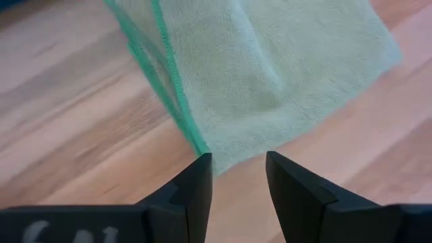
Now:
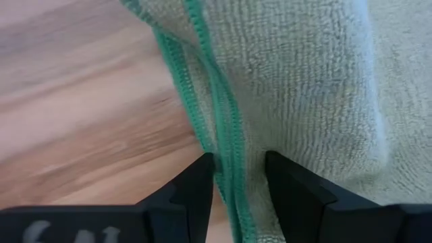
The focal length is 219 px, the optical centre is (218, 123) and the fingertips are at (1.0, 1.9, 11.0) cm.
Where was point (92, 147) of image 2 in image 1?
[107, 132]
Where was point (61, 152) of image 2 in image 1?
[88, 140]
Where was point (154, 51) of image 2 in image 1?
[135, 67]
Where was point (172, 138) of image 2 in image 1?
[156, 117]
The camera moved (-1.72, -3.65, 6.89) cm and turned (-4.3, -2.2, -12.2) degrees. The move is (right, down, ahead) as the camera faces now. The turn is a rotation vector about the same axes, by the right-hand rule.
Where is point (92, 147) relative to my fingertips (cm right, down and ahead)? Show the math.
Same point in image 1: (107, 132)
Lens distortion: small
Without the rotation = (107, 132) rotated by (4.3, 2.2, 12.2) degrees = (119, 93)
Shift in y = 93 - 147 = -54 px
Pixels from centre = 93 - 123 = -30 px
Depth = (focal length * move down - pixels from centre * move ahead) / shift = (219 * (-3.65) - (-30) * 6.89) / (-54) = (-799.35 - (-206.7)) / (-54) = -592.65 / (-54) = 11.0 cm
Right of the camera = (x - centre x) * depth / focal length = (92 - 218) * 11.0 / 219 = -6.3 cm
Down from the camera = (y - centre y) * depth / focal length = (147 - 123) * 11.0 / 219 = 1.2 cm
Offset = (right, down, depth) - fingertips = (-6.3, 1.2, 11.0) - (1.0, 1.9, 11.0) = (-7.3, -0.7, 0.0) cm
Between the fingers? no
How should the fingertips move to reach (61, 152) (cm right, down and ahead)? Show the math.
Same point in image 1: (88, 140)
Lens distortion: small
Without the rotation = (88, 140) rotated by (4.3, 2.2, 12.2) degrees = (100, 97)
Shift in y = 97 - 152 = -55 px
Pixels from centre = 97 - 123 = -26 px
Depth = (focal length * move down - pixels from centre * move ahead) / shift = (219 * (-3.65) - (-26) * 6.89) / (-55) = (-799.35 - (-179.14)) / (-55) = -620.21 / (-55) = 11.3 cm
Right of the camera = (x - centre x) * depth / focal length = (61 - 218) * 11.3 / 219 = -8.1 cm
Down from the camera = (y - centre y) * depth / focal length = (152 - 123) * 11.3 / 219 = 1.5 cm
Offset = (right, down, depth) - fingertips = (-8.1, 1.5, 11.3) - (1.0, 1.9, 11.0) = (-9.1, -0.4, 0.3) cm
Between the fingers? no
